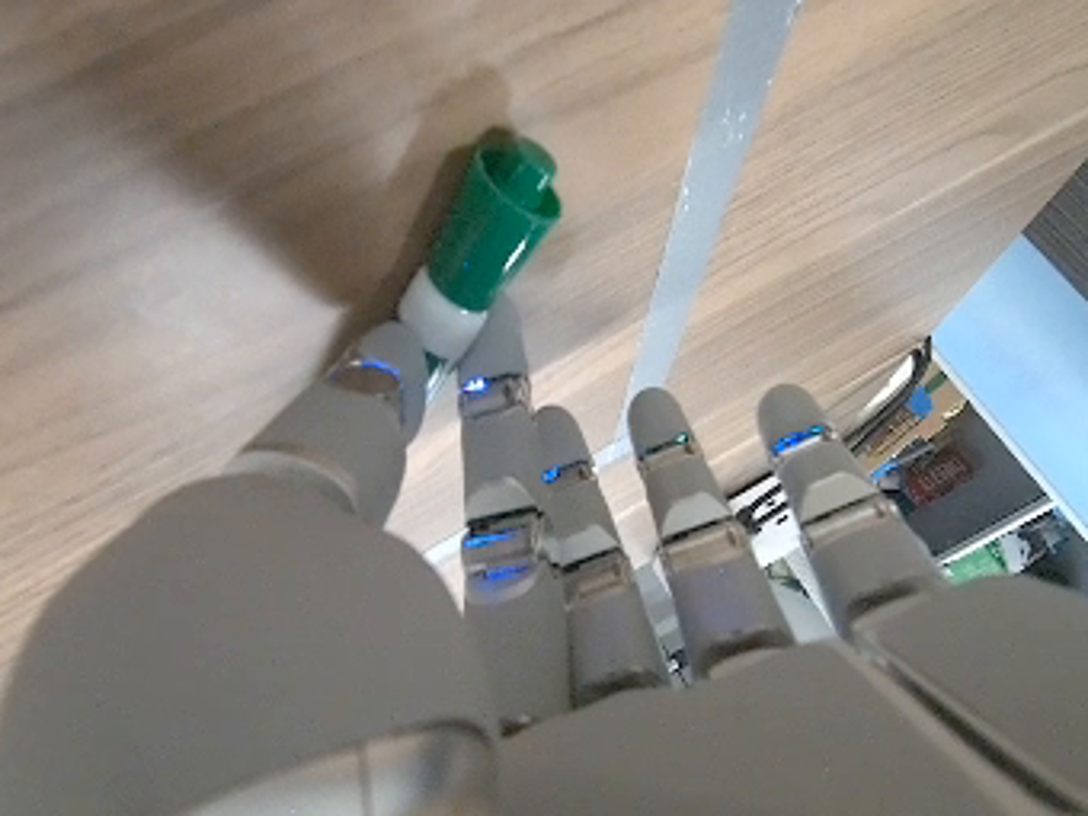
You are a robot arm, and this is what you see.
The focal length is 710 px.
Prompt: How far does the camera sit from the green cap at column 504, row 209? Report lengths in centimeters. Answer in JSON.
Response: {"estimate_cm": 12.4}

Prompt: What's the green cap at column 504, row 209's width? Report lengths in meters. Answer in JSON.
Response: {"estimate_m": 0.016}

